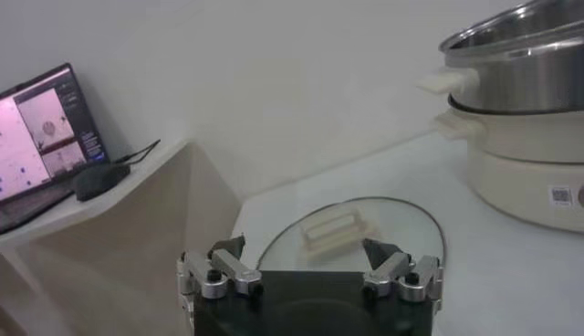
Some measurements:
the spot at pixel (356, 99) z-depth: 68 centimetres.
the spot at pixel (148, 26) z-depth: 64 centimetres.
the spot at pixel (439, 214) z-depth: 44 centimetres.
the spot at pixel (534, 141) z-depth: 30 centimetres.
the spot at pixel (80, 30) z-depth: 65 centimetres.
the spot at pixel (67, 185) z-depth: 63 centimetres.
